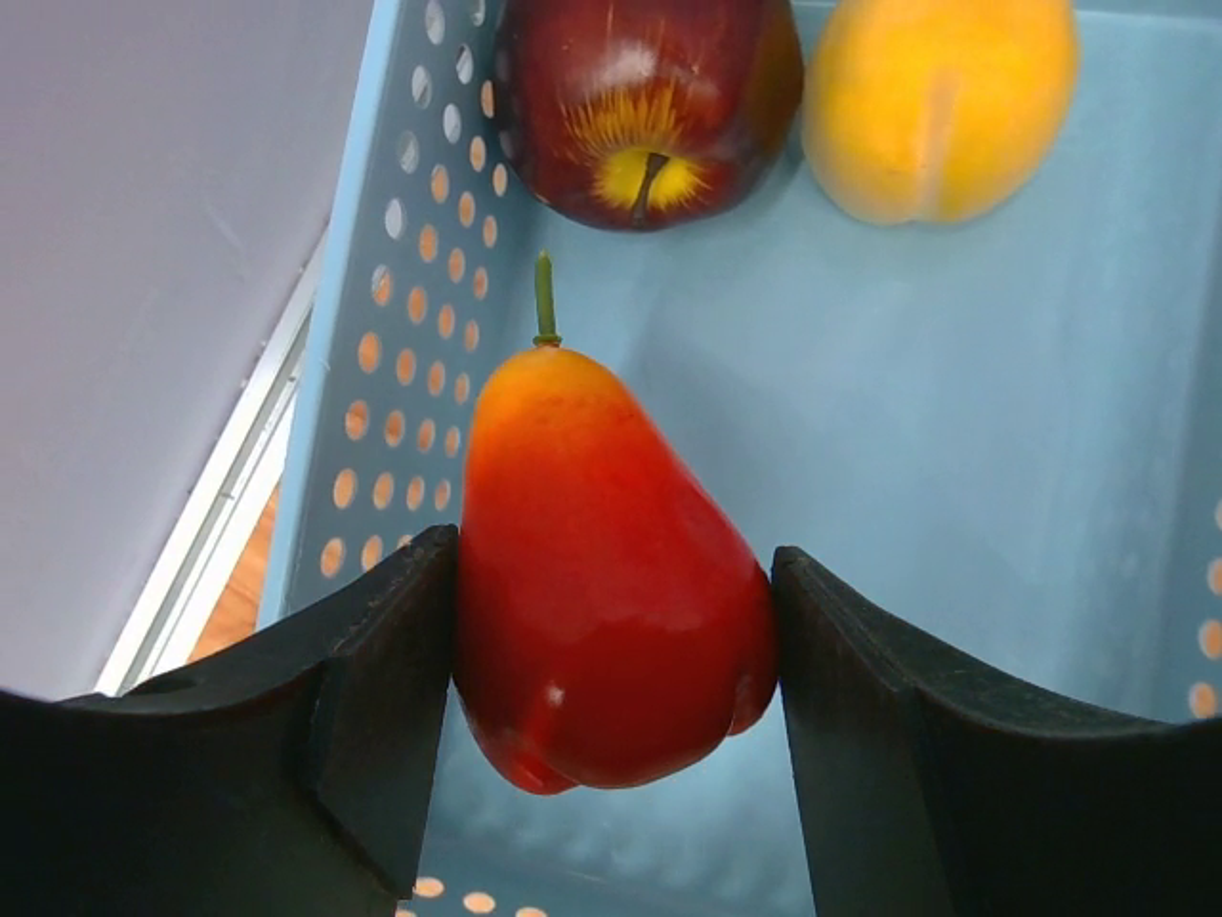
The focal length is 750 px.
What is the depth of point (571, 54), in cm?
15.8
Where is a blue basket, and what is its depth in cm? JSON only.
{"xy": [974, 409], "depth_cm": 20.2}
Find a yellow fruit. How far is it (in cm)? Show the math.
Pixel: (936, 104)
Edges: (802, 112), (1066, 112)
Apparent size = 1066 - 802 = 264 px
Physical size ≈ 5.7 cm
Distance from the camera = focal length · physical size / apparent size = 750 · 5.7 / 264 = 16.2 cm
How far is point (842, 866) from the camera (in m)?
0.099
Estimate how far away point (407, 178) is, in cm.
17.6
